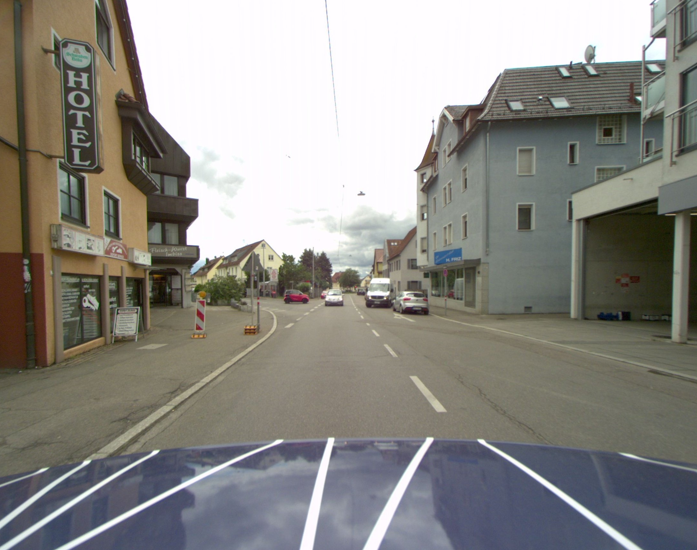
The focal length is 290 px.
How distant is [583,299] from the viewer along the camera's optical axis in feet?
44.8

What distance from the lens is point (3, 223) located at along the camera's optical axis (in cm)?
527

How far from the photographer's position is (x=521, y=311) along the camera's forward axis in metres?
16.8

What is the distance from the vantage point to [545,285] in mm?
16895

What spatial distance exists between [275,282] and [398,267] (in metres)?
22.9

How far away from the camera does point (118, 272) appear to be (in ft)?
29.3

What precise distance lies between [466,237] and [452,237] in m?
2.79

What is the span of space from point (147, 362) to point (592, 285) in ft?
57.0

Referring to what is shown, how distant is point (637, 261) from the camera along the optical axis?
1389cm

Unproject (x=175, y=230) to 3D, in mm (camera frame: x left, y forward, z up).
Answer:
(10747, 17586, 2724)

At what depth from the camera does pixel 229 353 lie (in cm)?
757

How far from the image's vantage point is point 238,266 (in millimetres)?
63162

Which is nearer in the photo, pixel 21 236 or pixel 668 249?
pixel 21 236

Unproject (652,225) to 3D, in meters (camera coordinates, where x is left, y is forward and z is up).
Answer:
(-13.36, 13.91, 2.13)

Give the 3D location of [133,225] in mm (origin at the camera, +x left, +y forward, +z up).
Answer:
(7888, 10350, 1788)

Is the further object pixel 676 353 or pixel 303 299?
pixel 303 299

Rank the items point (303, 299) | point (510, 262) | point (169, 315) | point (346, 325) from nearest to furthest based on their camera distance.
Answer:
point (346, 325)
point (169, 315)
point (510, 262)
point (303, 299)

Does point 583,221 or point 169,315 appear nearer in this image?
point 583,221

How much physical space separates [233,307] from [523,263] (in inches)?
709

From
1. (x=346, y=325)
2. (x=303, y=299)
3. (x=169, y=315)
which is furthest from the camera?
(x=303, y=299)

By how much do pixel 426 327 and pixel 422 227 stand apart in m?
17.7

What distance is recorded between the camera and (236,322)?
49.7 ft

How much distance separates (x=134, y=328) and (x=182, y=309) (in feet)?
32.1
